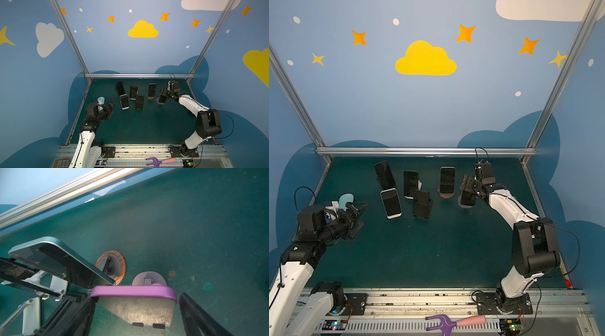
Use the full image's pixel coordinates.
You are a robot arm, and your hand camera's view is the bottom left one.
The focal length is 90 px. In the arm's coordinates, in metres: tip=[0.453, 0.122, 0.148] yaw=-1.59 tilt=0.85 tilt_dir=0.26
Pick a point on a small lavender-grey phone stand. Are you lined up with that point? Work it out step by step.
Small lavender-grey phone stand: at (148, 278)
Going straight down, the gripper lands at: (133, 299)
Gap right in the picture: about -0.004 m
Gap up in the picture: about 0.021 m
Picture right, in the arm's axes = (cos(yaw), sin(yaw)) = (cos(-1.59), sin(-1.59)) = (-0.019, -1.000)
Picture up, in the arm's axes = (-sin(yaw), cos(yaw)) = (1.000, -0.019)
Move = gap right * picture right + gap up * picture up = -0.004 * (-0.019, -1.000) + 0.021 * (1.000, -0.019) = (0.021, 0.004) m
Target = tip + move = (0.453, 0.122) + (0.021, 0.004) = (0.474, 0.126) m
Length of the move = sqrt(0.021^2 + 0.004^2) = 0.021 m
Lined up (within 0.02 m)? 0.021 >= 0.02, so no
